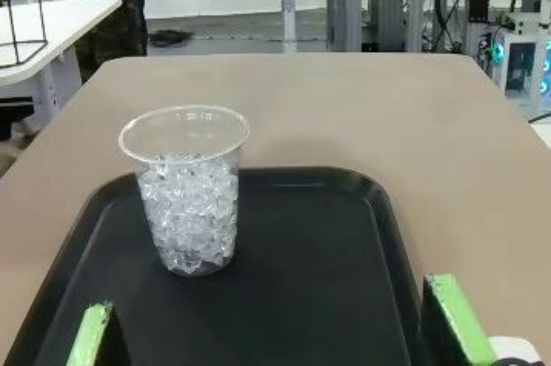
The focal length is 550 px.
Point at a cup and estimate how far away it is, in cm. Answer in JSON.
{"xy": [193, 160], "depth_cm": 36.3}
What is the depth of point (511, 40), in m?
2.425
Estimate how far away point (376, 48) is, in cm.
292.0
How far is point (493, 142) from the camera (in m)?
0.594
